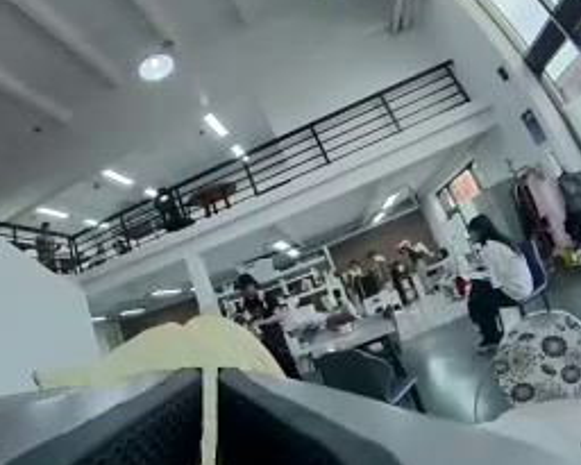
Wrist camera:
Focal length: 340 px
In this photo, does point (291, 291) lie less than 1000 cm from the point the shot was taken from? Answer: yes
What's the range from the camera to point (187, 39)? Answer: 527.6 cm
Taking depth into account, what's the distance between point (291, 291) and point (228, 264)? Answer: 156.3 cm
